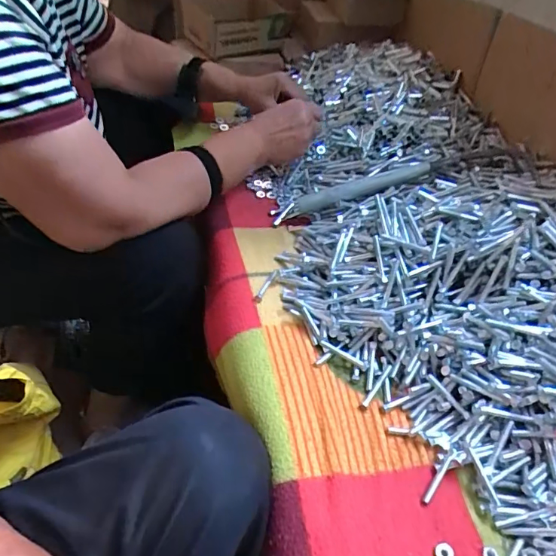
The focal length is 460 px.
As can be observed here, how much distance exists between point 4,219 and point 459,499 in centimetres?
59.6

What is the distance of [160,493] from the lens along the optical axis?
342 millimetres

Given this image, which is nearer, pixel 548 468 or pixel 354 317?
pixel 548 468

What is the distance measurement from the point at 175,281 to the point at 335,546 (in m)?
0.392

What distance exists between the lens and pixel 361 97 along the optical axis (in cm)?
77.1

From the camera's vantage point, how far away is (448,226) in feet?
1.805

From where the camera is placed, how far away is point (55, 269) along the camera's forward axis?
0.626 m

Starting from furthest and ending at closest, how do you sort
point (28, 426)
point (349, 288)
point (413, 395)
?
point (28, 426)
point (349, 288)
point (413, 395)

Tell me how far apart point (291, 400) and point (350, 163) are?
0.395 m

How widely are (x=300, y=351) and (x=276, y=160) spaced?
13.11 inches

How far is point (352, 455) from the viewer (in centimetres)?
43.6

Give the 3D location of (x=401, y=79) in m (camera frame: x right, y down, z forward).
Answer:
(0.203, -0.328, 0.777)

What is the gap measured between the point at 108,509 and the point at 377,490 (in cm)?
23.2

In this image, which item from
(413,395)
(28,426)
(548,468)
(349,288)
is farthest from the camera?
(28,426)

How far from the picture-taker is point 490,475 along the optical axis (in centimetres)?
42.1

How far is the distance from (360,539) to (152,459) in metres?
0.185

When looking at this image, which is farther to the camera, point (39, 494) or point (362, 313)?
point (362, 313)

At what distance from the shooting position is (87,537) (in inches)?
12.83

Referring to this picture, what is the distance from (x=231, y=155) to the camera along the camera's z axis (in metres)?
0.680

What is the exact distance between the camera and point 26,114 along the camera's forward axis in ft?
1.491

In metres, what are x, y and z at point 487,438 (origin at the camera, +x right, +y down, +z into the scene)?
(0.204, 0.156, 0.451)

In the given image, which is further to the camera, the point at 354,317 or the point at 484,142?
the point at 484,142

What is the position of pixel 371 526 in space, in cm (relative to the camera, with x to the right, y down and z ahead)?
(8.0, 21.3, 39.4)
